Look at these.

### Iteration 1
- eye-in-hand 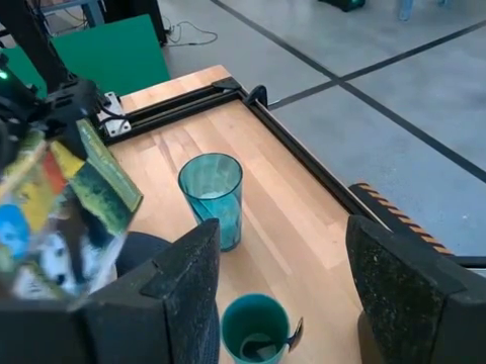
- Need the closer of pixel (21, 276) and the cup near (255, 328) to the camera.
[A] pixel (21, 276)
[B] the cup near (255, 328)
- A

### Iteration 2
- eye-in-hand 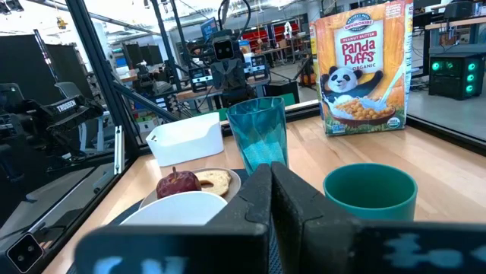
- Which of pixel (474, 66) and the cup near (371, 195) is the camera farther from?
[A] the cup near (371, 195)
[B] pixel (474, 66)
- B
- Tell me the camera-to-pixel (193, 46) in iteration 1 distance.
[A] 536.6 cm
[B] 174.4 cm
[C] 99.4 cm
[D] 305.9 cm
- D
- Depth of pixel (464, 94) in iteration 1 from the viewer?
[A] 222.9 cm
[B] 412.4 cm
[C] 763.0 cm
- A
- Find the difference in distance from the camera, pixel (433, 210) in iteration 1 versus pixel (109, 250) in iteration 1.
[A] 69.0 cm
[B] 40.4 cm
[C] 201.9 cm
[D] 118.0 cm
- D
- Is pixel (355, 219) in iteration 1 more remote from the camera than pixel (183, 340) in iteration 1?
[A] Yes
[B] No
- A
